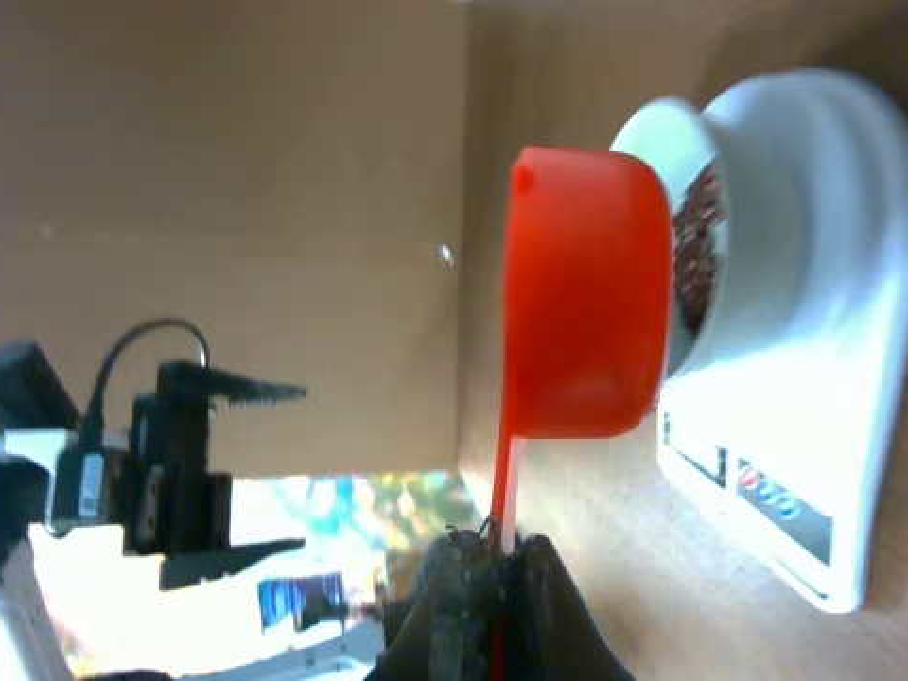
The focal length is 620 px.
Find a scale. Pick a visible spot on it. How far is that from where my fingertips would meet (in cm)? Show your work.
Where the fingertips would meet: pixel (511, 565), depth: about 9.5 cm
Scale: pixel (780, 390), depth: about 26.7 cm
Forward = object depth - fingertip depth = 26.7 - 9.5 = 17.2 cm
Right of the fingertips: about 11.7 cm
Down from the fingertips: about -1.3 cm
Total distance = sqrt(forward^2 + right^2 + down^2) = sqrt(17.2^2 + 11.7^2 + (-1.3)^2) = 20.8 cm
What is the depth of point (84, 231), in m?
0.94
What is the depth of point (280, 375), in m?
1.04
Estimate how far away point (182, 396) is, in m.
0.40
